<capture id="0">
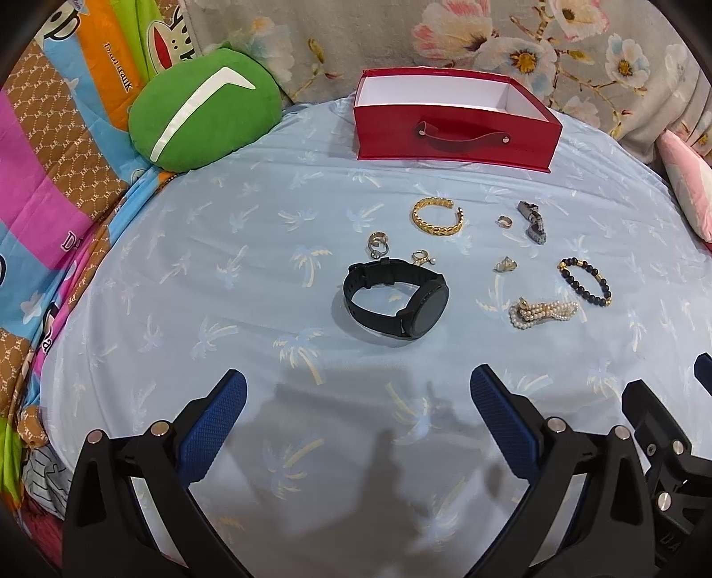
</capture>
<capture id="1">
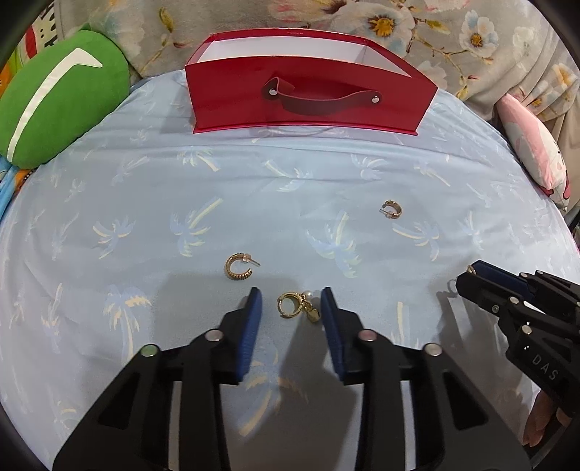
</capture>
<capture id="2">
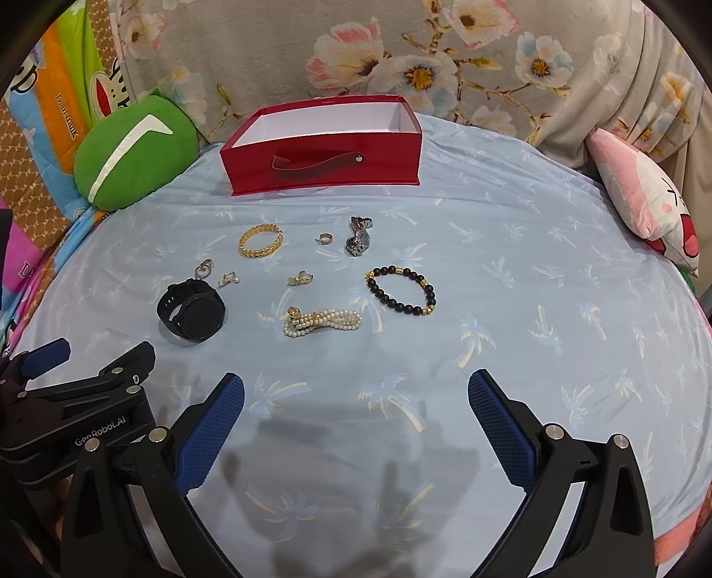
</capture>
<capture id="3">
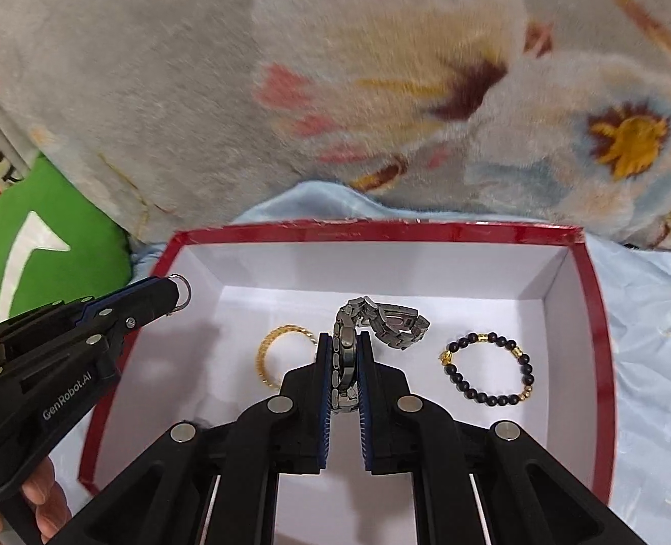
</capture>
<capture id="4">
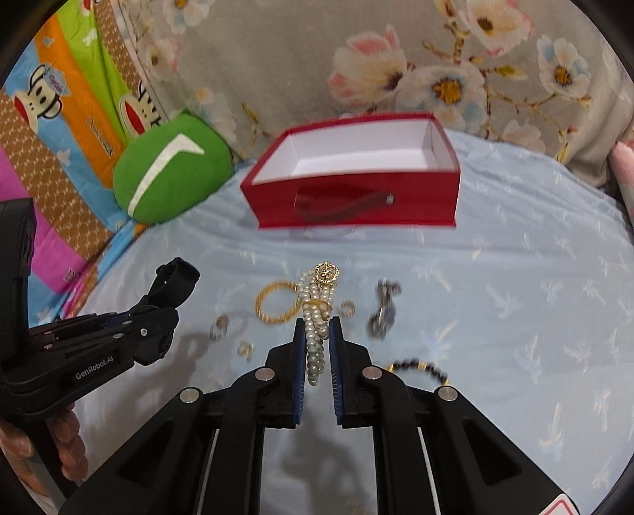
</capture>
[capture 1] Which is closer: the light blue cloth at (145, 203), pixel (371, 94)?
the light blue cloth at (145, 203)
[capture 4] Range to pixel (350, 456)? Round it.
16 centimetres
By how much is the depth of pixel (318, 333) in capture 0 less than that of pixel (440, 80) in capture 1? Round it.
20 centimetres
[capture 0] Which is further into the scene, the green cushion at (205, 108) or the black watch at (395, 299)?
the green cushion
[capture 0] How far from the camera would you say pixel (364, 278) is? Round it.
23 centimetres
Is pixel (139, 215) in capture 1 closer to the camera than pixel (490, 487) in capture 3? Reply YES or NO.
NO
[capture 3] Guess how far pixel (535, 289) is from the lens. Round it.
20 centimetres
